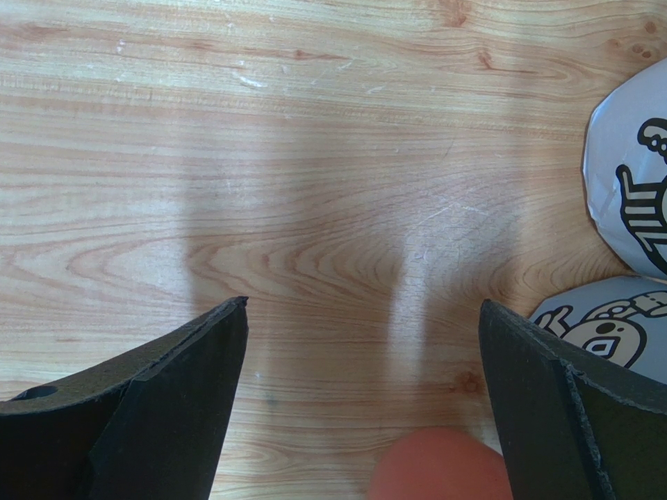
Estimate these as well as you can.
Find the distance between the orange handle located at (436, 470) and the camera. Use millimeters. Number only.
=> 166
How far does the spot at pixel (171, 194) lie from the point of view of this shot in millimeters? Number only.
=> 179
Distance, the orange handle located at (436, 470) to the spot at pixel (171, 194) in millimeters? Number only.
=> 146
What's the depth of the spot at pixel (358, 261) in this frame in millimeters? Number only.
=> 190
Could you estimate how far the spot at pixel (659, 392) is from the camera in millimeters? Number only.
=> 73
